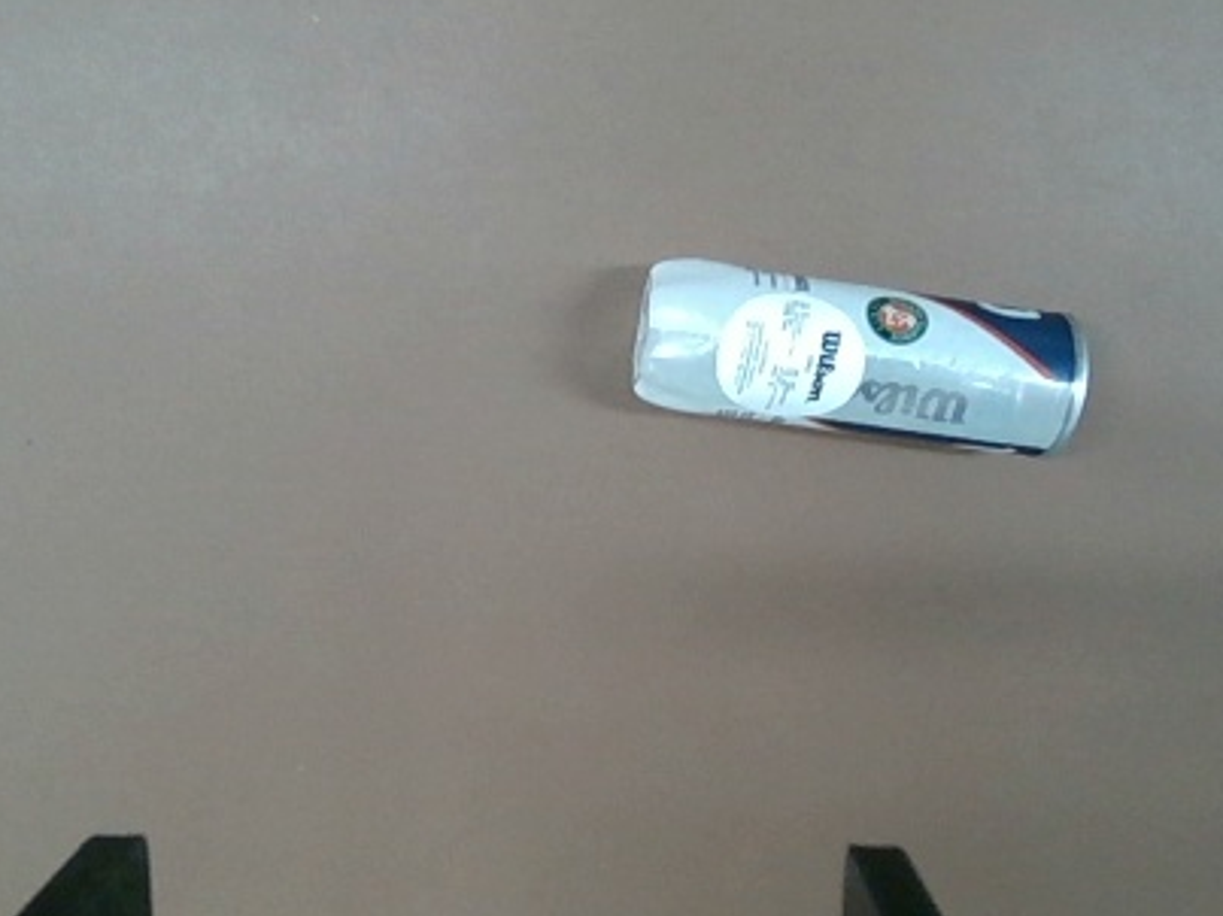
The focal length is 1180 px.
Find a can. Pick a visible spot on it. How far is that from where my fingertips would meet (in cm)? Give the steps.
Where the fingertips would meet: at (500, 912), depth ≈ 16.4 cm
Can: at (763, 347), depth ≈ 55.5 cm
Forward = object depth − fingertip depth = 55.5 − 16.4 = 39.1 cm
Right of the fingertips ≈ 9.9 cm
Down from the fingertips ≈ -11.9 cm
Total distance = √(forward² + right² + down²) = √(39.1² + 9.9² + (-11.9)²) = 42.1 cm
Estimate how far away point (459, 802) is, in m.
0.676
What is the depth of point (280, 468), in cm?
64.0
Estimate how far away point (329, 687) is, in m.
0.663
